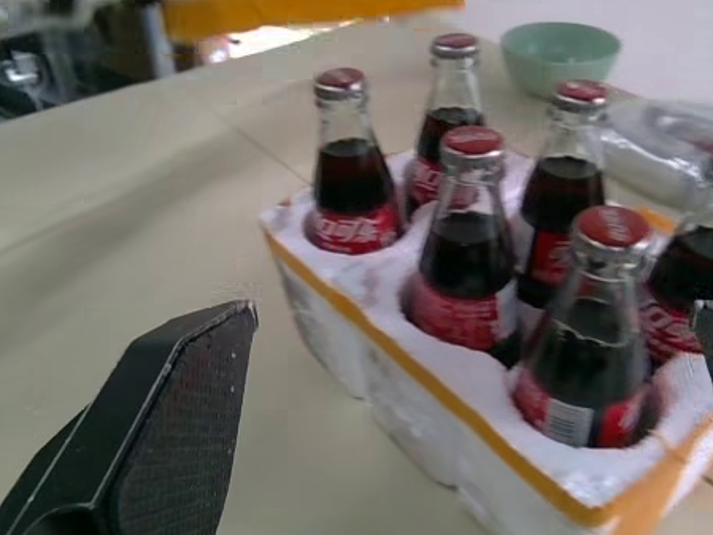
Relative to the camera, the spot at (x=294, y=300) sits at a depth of 15.4 in.
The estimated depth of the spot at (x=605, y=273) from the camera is 8.5 in.
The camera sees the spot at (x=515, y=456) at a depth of 9.6 in.
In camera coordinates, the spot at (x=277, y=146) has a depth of 25.3 in.
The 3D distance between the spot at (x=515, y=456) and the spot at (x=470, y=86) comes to 8.7 in.
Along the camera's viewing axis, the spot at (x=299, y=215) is 15.2 in out.
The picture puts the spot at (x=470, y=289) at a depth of 11.5 in.
